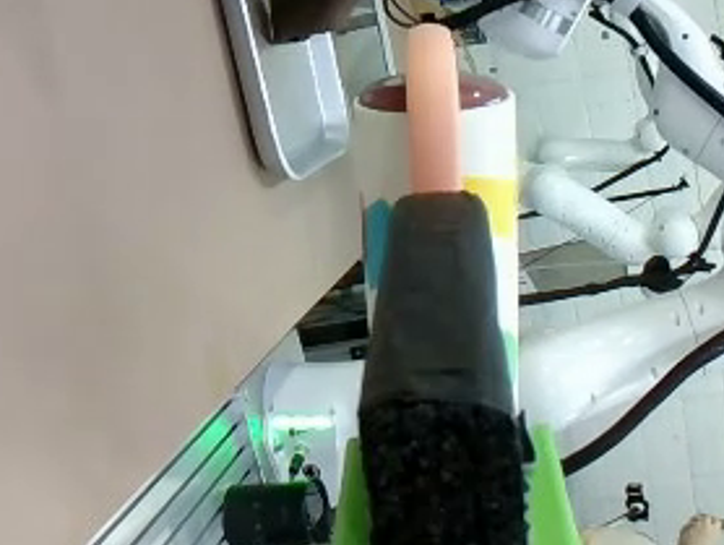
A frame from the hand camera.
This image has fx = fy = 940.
What's the range from the camera to the spot at pixel column 76, row 14? (Unit: cm) Roughly is fine. Just the number.
Answer:
60
Check if the spot at pixel column 183, row 48 is closer to camera than the spot at pixel column 509, row 509.
Answer:
no
How much farther from the camera is the spot at pixel column 345, row 264 than the spot at pixel column 248, row 152? (Unit: cm) Roughly is fine. Just the number.
Answer:
26
Quick check: how far is the spot at pixel column 509, row 509 from the spot at pixel column 76, row 14? (Unit: cm) Roughly is fine. Just the number.
Answer:
57
